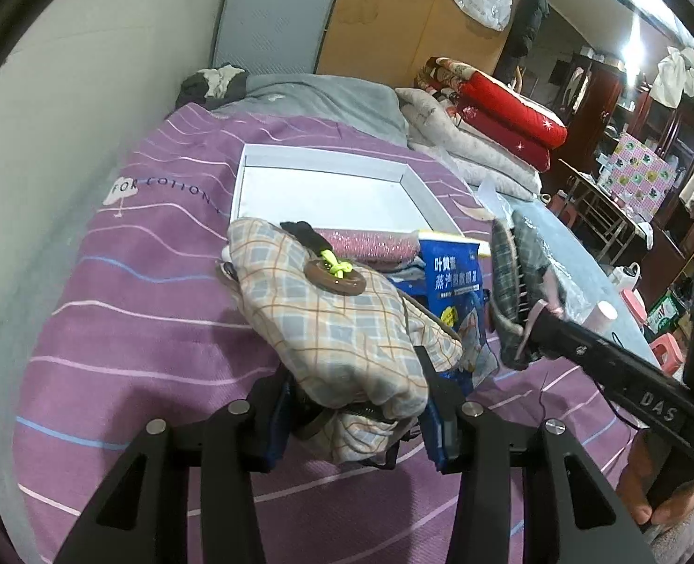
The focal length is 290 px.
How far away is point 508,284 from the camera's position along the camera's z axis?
0.525 ft

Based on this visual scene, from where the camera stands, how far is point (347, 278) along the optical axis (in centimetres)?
9.9

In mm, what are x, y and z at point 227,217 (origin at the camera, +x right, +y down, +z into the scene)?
(-136, -73, 302)

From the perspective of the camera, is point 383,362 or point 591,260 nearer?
point 383,362

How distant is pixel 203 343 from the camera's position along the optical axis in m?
0.170

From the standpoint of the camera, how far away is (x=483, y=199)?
0.556 metres

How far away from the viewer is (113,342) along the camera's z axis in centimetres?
13.8

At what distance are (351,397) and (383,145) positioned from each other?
0.532 metres

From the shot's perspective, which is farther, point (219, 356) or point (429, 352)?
point (219, 356)

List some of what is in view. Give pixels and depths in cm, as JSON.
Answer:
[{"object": "beige plaid pouch", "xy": [325, 319], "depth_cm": 8.1}, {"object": "blue packet", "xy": [456, 281], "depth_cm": 19.9}, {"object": "empty white tray", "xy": [329, 197], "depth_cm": 37.6}, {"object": "pink glittery roll", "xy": [371, 248], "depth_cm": 22.5}]

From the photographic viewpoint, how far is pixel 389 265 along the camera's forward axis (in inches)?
9.18

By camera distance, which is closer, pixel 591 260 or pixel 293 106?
pixel 293 106

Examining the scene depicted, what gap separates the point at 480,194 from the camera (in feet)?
1.858

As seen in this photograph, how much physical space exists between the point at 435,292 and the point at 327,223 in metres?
0.183

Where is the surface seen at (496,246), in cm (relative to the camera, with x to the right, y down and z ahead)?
(9.6, -2.3, 16.6)

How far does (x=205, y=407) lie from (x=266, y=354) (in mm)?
57

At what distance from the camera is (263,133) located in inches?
16.05

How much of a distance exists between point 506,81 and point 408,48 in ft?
1.638
